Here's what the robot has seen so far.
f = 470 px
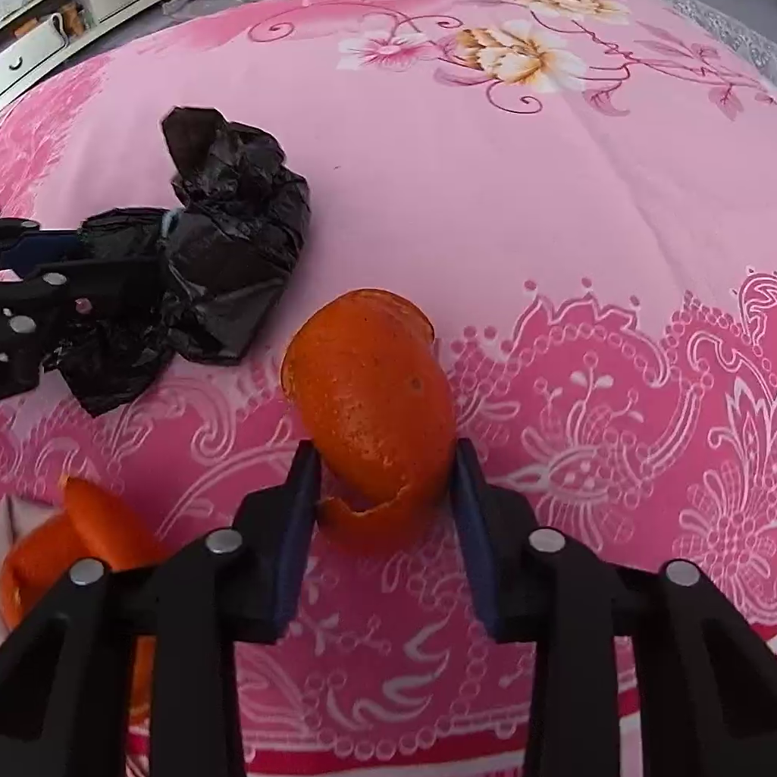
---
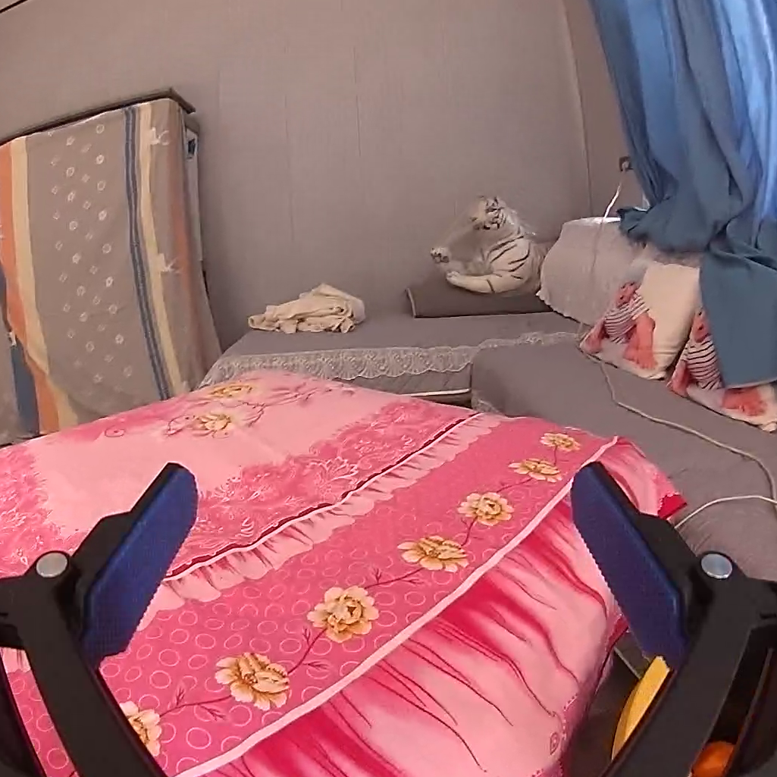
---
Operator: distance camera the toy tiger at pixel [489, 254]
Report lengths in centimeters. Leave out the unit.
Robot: 234.6
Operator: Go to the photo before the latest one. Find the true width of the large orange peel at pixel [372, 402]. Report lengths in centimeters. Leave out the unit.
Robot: 3.7
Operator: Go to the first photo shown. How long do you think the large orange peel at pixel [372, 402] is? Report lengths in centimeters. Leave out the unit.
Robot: 6.5
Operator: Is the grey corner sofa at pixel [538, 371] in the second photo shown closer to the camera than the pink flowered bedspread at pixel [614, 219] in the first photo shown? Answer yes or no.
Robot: No
